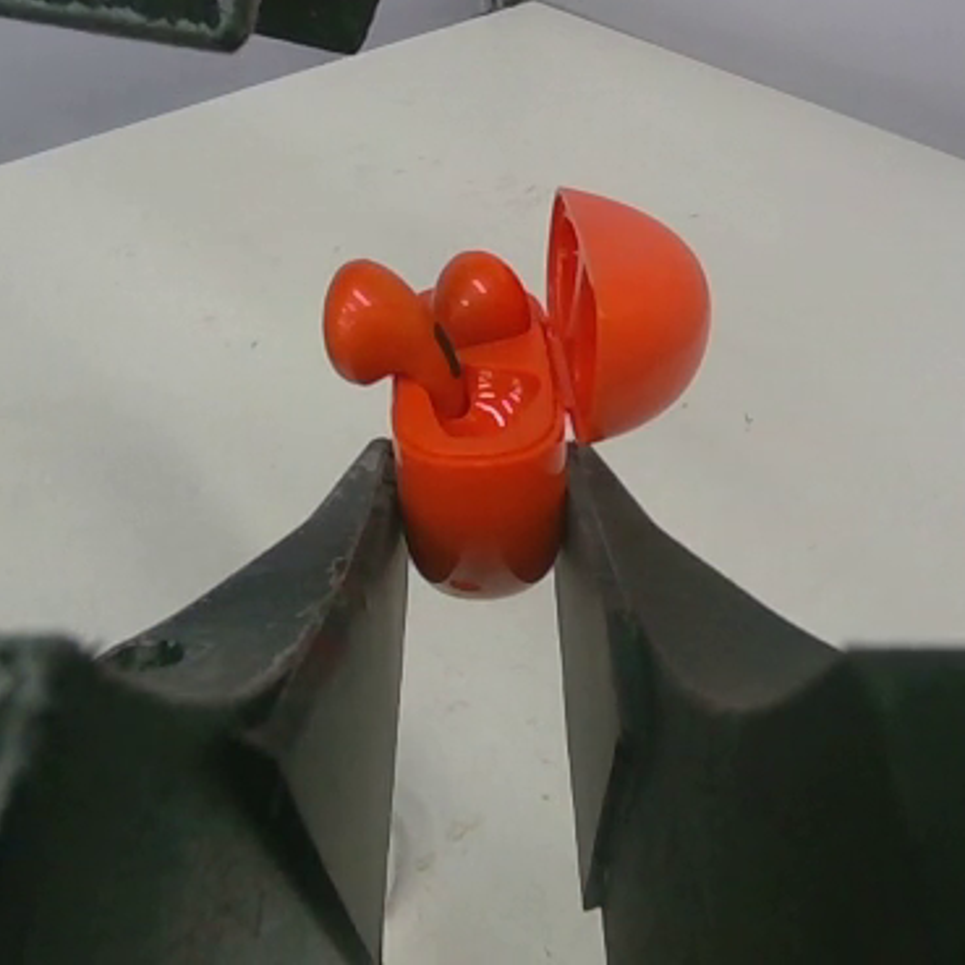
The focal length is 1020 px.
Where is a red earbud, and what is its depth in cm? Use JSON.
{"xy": [377, 325], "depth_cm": 11.8}
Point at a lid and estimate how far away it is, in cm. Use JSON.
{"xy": [628, 286], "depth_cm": 11.3}
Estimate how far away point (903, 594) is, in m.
0.366
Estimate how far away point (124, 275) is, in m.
0.552
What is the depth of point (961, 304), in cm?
50.8
